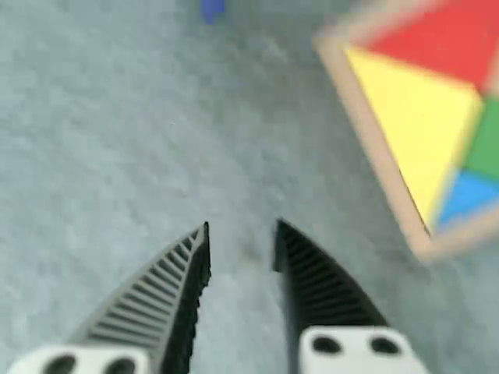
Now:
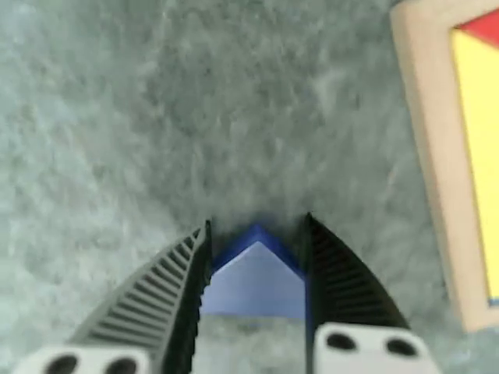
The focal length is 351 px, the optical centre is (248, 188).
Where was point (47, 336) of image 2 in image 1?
[130, 263]
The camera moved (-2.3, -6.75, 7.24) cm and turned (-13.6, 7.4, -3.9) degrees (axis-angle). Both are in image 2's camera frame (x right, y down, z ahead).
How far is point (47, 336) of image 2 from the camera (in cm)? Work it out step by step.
Match in image 1: (130, 263)
Lens distortion: small
With the camera's turn undone = (130, 263) rotated by (13.6, -7.4, 3.9) degrees = (78, 170)
Disparity in y = 170 - 336 = -166 px
Pixels from centre = 170 - 188 = -18 px
Depth = (focal length * move down - pixels from centre * move ahead) / disparity = (351 * (-6.75) - (-18) * 7.24) / (-166) = (-2369.25 - (-130.32)) / (-166) = -2238.93 / (-166) = 13.5 cm
